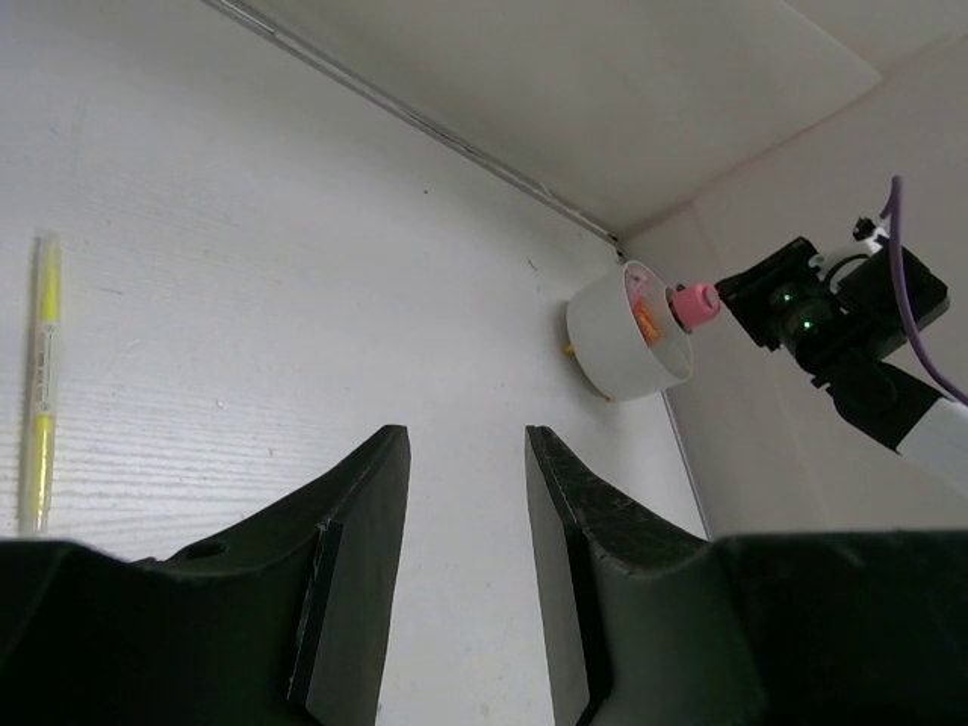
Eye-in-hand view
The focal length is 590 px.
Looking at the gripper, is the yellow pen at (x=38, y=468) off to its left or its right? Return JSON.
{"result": "left"}
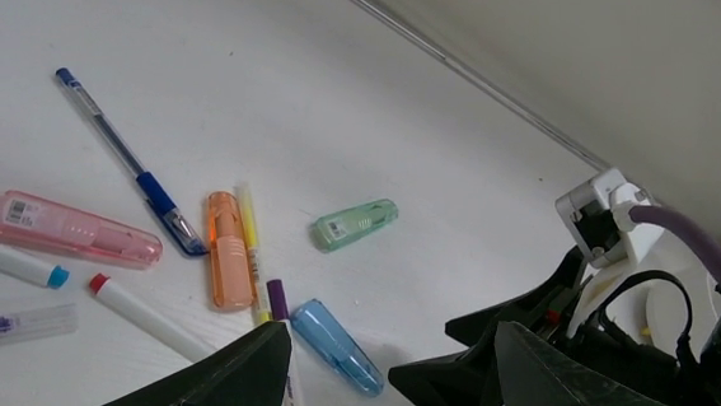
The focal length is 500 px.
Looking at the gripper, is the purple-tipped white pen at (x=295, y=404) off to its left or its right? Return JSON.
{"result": "left"}
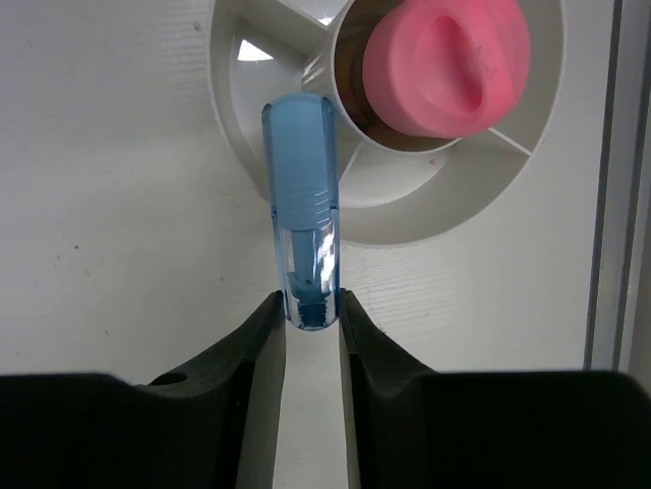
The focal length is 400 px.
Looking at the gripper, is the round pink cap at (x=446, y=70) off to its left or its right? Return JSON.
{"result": "right"}
